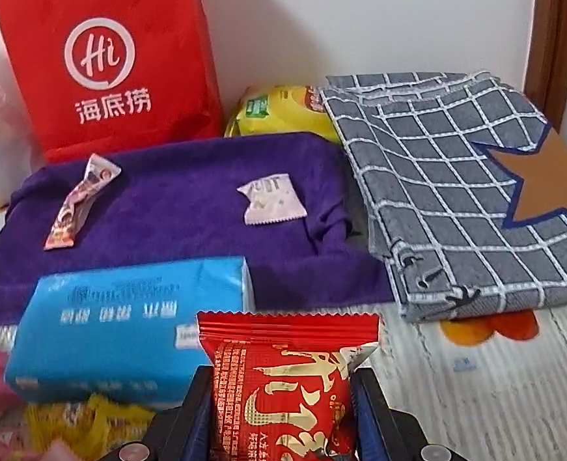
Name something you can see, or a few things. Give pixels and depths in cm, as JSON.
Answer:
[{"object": "yellow bag", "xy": [284, 109], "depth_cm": 46.0}, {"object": "red snack packet", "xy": [288, 432], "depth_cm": 9.1}, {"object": "folded grey checked cloth", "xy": [460, 204], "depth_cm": 33.0}, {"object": "red paper bag", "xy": [109, 47], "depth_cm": 36.8}]

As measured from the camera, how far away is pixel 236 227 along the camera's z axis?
0.355 metres

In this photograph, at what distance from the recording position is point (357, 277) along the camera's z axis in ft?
0.916

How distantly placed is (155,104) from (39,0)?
18.8 centimetres

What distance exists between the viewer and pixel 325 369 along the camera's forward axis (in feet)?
0.342

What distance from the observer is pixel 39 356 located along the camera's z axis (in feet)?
0.645

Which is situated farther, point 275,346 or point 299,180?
point 299,180

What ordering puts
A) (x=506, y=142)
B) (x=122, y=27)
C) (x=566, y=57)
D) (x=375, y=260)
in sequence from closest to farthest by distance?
(x=375, y=260) → (x=122, y=27) → (x=506, y=142) → (x=566, y=57)

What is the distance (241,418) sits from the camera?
9.3 cm

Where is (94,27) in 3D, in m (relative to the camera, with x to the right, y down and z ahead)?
(-0.196, -0.220, 0.351)

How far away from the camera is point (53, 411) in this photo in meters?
0.186

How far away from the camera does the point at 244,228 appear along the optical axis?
354mm

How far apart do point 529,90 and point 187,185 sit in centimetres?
52.1

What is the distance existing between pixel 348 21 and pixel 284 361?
49.3cm

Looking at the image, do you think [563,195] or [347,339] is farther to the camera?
[563,195]

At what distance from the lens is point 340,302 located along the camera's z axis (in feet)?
0.930

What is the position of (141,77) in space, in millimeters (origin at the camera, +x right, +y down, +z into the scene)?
(-152, -169, 393)

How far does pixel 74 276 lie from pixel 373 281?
21.2 cm
